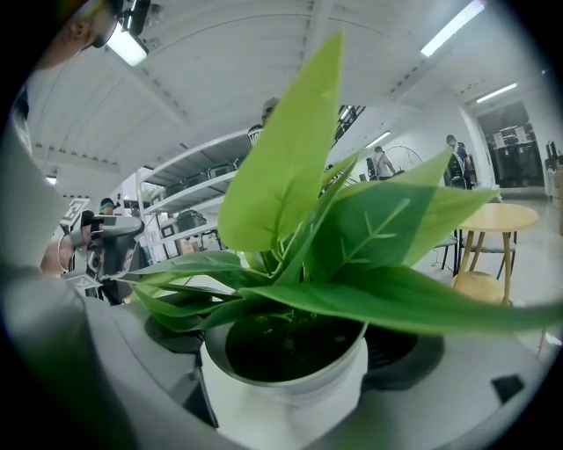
deeper object, the point at [225, 119] vs the point at [219, 154] - the point at [225, 119]
the point at [356, 138] camera distance - 12.9 feet
the point at [201, 121] range from camera - 5.7 feet
the point at [184, 230] observed depth - 4.8 feet
lens-to-point at [220, 112] distance - 5.6 feet
viewer distance to the point at [187, 128] - 5.7 feet
